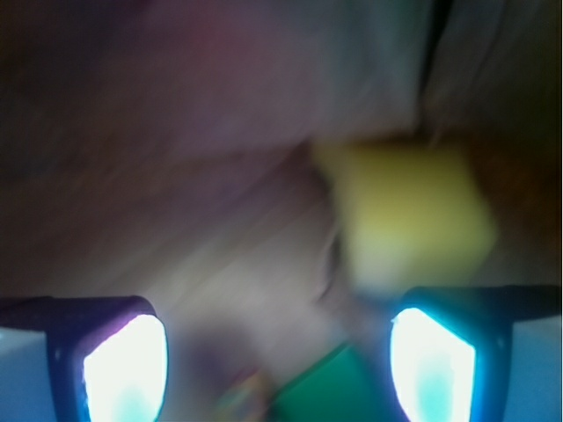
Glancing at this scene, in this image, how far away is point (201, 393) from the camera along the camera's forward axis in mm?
97

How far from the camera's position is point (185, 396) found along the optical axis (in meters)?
0.097

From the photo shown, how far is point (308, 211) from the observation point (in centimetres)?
11.5

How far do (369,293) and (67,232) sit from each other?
0.110 meters

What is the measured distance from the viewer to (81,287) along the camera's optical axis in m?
0.103

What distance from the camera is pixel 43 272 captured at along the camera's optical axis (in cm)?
9.7

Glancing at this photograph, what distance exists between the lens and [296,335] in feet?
0.330

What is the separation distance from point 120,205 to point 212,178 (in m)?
0.036

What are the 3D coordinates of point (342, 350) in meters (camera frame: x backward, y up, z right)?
(-0.094, -0.045, 0.025)

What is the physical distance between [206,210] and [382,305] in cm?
7.4

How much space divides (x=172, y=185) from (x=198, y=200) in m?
0.011

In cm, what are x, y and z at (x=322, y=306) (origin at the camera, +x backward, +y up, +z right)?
(-10.3, -3.3, 2.0)

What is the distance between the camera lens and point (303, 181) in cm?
11.6

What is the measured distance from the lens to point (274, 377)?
0.315ft

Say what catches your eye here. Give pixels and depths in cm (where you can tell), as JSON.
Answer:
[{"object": "green sponge", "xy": [339, 390], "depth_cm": 8.7}, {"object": "yellow sponge", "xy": [413, 215]}]
